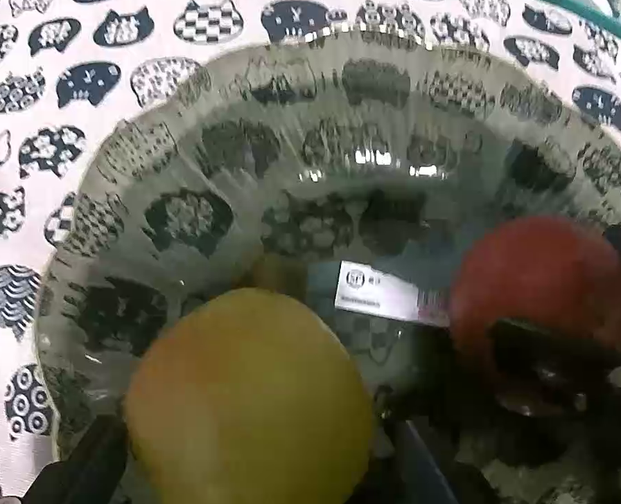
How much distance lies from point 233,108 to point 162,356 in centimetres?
14.9

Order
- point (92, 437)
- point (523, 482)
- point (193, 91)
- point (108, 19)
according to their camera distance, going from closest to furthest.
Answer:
1. point (92, 437)
2. point (523, 482)
3. point (193, 91)
4. point (108, 19)

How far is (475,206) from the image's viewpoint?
0.642 feet

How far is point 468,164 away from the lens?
20.5 cm

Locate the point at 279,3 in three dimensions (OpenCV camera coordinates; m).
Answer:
(-0.014, -0.151, 0.225)

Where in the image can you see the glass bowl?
[194, 118]

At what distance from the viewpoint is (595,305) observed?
107mm

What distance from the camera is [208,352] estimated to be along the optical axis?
0.090 metres

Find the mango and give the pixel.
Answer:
(249,419)

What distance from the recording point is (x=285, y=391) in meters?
0.087

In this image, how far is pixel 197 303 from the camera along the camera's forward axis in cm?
17.0

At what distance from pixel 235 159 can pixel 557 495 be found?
0.697 feet

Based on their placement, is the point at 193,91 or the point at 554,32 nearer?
the point at 193,91

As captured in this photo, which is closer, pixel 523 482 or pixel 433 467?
pixel 433 467

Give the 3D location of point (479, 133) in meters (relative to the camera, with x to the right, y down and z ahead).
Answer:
(0.091, -0.065, 0.210)

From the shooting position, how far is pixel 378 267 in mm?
181

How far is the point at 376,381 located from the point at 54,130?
20.7cm

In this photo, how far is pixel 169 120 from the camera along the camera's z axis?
0.591 feet

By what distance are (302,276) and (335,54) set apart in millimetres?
114
